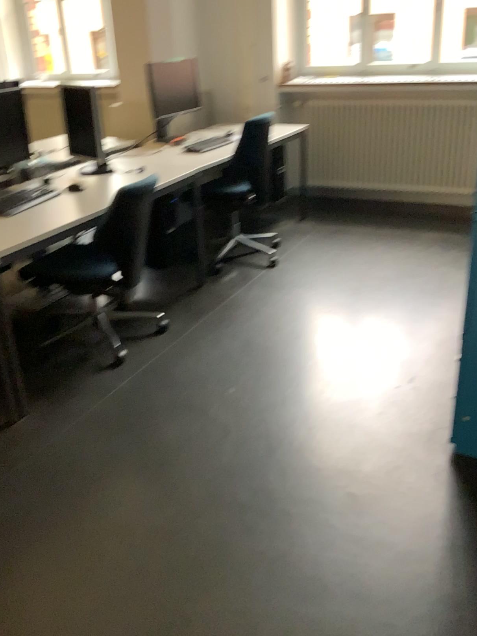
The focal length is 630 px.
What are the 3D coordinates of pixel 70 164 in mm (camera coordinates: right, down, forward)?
(-913, -831, 3382)

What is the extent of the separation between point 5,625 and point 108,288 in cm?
169

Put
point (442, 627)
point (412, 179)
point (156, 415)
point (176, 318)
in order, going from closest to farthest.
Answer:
point (442, 627)
point (156, 415)
point (176, 318)
point (412, 179)

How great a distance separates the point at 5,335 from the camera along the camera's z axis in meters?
2.57

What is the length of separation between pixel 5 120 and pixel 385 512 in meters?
2.44

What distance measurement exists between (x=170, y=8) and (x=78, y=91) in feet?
5.17

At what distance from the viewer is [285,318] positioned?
3377 mm

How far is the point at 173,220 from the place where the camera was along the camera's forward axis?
150 inches

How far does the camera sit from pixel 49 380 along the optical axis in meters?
2.90

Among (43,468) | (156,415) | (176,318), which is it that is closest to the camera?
(43,468)

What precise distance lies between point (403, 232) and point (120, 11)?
2.60 metres

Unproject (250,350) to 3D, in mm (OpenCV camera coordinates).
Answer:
(57, 159, 3080)

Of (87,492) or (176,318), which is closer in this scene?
(87,492)

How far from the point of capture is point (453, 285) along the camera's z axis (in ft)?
11.9

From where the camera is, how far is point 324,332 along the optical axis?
3.20m

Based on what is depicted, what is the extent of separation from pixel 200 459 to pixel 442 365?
1.23 metres

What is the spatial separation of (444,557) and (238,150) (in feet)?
9.29

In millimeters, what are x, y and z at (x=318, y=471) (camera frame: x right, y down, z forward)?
(281, 543, 2245)

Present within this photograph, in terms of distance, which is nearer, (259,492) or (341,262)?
(259,492)

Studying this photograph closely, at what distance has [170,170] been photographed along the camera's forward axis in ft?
11.0

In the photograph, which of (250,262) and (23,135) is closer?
(23,135)

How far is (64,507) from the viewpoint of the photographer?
83.7 inches

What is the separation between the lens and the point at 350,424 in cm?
248
